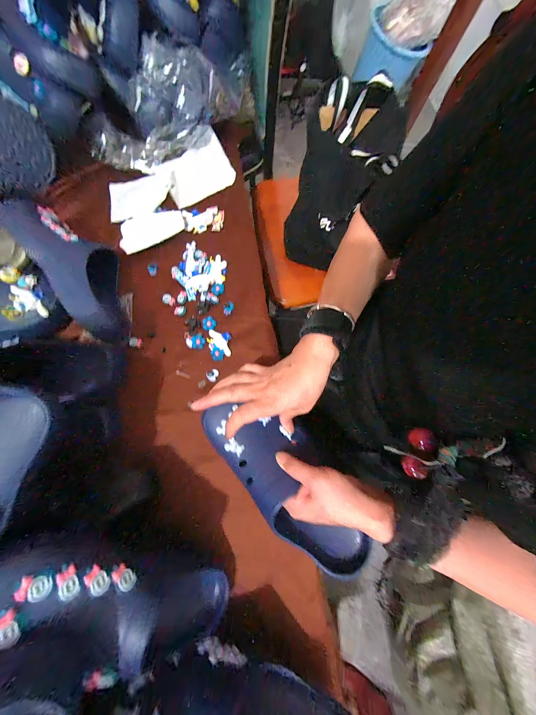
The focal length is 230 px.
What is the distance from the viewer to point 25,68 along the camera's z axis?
1.389 feet

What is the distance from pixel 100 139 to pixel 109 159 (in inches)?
1.33

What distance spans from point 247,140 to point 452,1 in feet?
4.097

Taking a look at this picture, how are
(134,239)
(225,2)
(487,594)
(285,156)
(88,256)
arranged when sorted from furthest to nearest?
(285,156) → (225,2) → (134,239) → (88,256) → (487,594)

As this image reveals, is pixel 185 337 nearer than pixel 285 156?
Yes

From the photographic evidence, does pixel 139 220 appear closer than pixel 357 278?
No

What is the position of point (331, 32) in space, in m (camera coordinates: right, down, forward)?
(0.388, -1.977, 1.400)

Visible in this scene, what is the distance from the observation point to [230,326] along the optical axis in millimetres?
429

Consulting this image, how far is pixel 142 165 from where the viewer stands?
508 mm

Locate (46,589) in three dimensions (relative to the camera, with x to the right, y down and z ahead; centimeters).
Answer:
(-18.5, 19.4, 19.2)

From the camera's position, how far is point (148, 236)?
18.14 inches

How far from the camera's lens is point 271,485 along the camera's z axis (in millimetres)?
290

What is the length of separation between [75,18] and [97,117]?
0.159 metres

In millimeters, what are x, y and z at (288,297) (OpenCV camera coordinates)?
(57, -167, 643)

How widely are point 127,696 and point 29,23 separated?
984mm

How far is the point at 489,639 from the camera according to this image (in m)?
0.479

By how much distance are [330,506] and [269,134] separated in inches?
37.58

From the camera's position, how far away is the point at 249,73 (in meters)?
0.626

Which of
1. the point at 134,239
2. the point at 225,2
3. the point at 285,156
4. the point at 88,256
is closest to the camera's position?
the point at 88,256

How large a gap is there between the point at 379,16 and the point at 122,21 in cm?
139.3

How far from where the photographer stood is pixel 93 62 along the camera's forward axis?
0.455m

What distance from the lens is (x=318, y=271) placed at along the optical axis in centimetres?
65.3

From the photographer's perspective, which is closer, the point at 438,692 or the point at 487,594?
the point at 487,594
